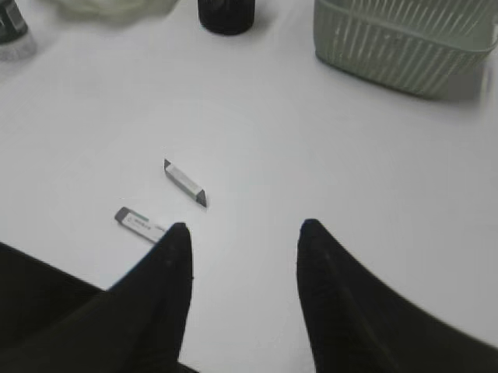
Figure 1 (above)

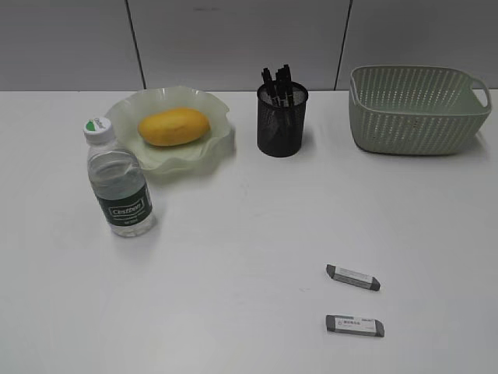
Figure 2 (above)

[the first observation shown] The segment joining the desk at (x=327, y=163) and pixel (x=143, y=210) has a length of 0.192 m.
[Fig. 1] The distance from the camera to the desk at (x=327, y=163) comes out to 0.402 m.
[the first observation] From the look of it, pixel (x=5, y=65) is 0.451 m from the camera.
